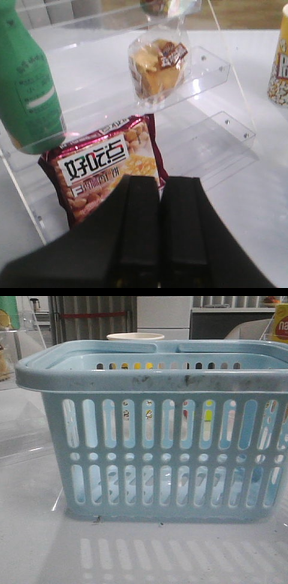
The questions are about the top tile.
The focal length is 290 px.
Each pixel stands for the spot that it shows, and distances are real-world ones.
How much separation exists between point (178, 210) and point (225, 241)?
0.018m

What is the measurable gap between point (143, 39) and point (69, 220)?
0.255 meters

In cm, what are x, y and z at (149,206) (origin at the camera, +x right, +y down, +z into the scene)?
(0.2, 2.0, 9.6)

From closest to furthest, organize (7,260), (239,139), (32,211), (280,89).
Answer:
(7,260), (32,211), (239,139), (280,89)

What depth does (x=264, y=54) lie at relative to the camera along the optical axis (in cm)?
72.1

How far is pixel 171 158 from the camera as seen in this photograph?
1.604 ft

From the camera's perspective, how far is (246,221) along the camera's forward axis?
0.403 metres

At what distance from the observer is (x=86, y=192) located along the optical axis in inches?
13.96

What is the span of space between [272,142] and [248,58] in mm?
292

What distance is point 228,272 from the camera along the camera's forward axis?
0.070 m

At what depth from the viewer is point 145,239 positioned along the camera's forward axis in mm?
80

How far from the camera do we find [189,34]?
820 mm

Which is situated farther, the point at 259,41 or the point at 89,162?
the point at 259,41

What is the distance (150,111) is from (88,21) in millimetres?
141

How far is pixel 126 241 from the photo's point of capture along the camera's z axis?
0.080m

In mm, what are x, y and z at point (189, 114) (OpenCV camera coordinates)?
(89, -58, 570)

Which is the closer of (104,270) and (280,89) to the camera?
(104,270)

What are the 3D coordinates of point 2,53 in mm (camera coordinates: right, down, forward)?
(-131, -84, 280)

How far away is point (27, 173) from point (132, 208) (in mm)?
428

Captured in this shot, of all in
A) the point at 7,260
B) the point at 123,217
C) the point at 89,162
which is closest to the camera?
the point at 123,217

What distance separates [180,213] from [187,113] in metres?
0.493

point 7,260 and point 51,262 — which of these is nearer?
point 51,262

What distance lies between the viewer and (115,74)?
0.682 m
